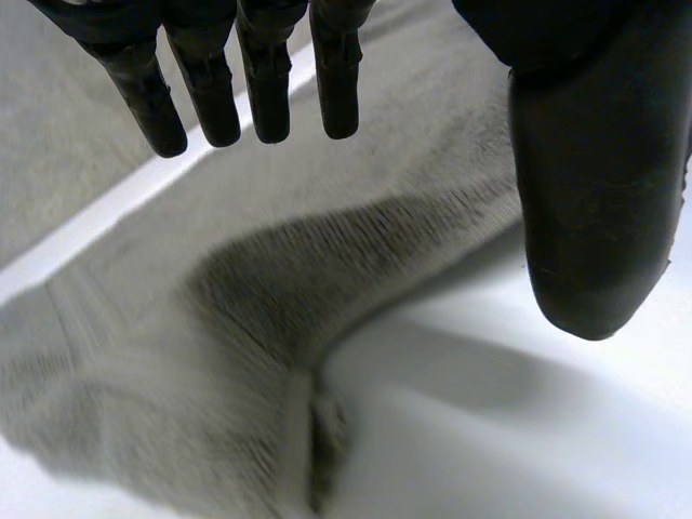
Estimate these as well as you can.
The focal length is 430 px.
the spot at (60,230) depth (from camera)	57.8 centimetres
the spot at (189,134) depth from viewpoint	66.9 centimetres
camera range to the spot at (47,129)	56.3 centimetres
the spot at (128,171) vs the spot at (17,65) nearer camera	the spot at (17,65)
